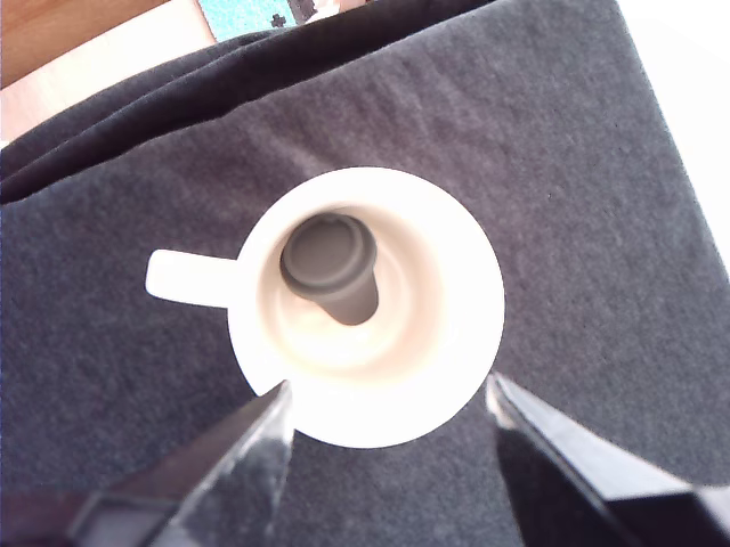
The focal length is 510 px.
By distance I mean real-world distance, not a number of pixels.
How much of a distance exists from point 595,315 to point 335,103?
160 mm

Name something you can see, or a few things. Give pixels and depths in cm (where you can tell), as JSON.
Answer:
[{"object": "white handle", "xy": [181, 278]}, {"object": "dark grey cloth", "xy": [592, 181], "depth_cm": 25.0}]

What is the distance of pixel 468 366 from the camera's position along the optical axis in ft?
0.530

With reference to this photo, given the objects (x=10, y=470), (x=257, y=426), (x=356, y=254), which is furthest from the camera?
(x=10, y=470)

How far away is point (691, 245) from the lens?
0.860 feet

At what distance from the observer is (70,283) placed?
20.9cm

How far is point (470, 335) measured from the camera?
164mm

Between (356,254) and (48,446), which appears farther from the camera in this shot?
(48,446)

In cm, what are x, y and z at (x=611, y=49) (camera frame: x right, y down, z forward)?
(11.6, -10.6, 24.8)

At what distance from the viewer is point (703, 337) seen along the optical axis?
26.6 centimetres

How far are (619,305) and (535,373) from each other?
55 millimetres

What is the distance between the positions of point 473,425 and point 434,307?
0.306ft

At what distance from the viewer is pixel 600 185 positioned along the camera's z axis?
251 millimetres

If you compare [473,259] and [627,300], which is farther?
[627,300]

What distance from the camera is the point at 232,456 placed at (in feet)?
0.302

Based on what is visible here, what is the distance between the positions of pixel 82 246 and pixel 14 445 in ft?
0.277

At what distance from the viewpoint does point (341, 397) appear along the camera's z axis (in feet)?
0.550

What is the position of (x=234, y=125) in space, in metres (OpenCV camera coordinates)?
(-0.057, -0.062, 0.219)
